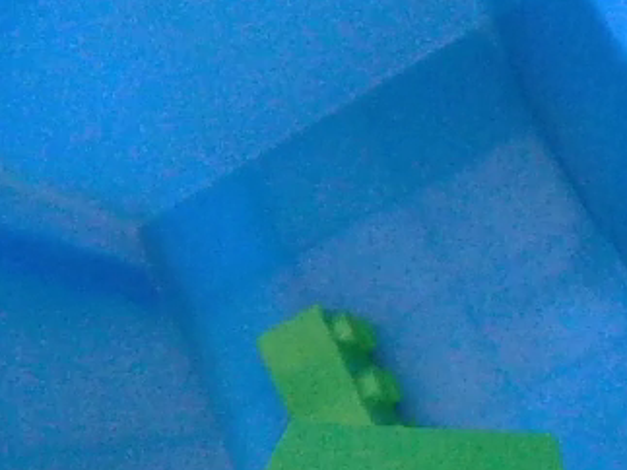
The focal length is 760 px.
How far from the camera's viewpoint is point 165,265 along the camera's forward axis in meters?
0.24

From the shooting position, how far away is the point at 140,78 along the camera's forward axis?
0.19 m

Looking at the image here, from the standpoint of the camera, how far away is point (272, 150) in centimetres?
23.7

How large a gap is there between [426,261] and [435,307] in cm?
1.4

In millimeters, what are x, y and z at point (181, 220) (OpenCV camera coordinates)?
(-40, -4, 243)

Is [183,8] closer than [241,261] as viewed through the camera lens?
Yes

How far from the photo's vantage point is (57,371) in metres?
0.17

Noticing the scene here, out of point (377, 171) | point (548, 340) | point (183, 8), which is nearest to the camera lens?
point (183, 8)

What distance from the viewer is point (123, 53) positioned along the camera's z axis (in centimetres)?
17.9

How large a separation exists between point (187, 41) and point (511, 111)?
9.1cm

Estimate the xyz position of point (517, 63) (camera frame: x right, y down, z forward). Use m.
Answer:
(0.056, -0.047, 0.208)

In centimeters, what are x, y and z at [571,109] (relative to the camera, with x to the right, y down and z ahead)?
(5.6, -2.7, 16.3)

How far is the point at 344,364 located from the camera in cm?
18.5

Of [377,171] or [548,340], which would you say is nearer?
[548,340]

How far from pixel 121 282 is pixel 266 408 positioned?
5.5 cm

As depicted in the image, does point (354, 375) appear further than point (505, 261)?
No

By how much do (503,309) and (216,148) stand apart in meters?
0.09

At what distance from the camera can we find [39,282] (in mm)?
187

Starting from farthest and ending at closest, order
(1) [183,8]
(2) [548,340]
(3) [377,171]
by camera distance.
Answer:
(3) [377,171] > (2) [548,340] > (1) [183,8]

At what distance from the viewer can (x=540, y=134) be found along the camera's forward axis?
0.21 metres

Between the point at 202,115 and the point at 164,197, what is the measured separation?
0.04m

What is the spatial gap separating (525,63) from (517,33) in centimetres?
1.1

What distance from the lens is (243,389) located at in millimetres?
227
